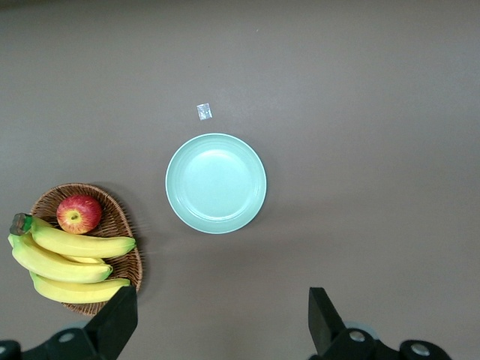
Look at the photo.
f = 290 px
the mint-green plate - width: 20 centimeters
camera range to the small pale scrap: 57 centimeters
